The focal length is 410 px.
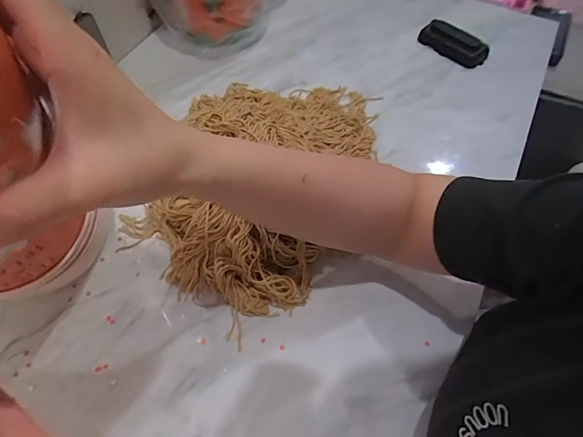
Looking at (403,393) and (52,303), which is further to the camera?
(52,303)

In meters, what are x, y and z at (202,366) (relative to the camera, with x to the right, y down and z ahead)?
(-0.087, 0.145, 0.398)

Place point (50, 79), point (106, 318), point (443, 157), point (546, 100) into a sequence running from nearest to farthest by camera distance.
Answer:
point (50, 79)
point (106, 318)
point (443, 157)
point (546, 100)

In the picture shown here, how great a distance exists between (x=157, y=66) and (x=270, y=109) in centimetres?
21.2

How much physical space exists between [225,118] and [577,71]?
66.6cm

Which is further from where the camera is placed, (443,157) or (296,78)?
(296,78)

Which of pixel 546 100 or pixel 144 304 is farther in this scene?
pixel 546 100

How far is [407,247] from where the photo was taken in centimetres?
35.4

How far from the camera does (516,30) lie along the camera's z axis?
66.0 cm

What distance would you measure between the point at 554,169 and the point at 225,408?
0.76 m

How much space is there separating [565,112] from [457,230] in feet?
1.70

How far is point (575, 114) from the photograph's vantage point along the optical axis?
0.68 m

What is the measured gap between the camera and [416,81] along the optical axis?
60.6 centimetres

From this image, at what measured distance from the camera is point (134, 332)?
0.41 m

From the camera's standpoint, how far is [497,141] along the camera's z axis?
54.6cm

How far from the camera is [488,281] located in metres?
0.33

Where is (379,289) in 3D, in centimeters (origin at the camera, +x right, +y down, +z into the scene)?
(9.6, 7.7, 44.2)

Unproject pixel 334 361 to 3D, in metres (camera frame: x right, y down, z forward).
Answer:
(0.043, 0.142, 0.404)

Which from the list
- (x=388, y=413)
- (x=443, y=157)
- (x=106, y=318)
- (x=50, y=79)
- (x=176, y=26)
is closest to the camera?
(x=50, y=79)

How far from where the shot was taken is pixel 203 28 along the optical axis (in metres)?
0.60

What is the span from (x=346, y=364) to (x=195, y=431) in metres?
0.15

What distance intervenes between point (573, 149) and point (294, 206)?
69.6 centimetres

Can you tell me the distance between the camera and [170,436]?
0.37 m
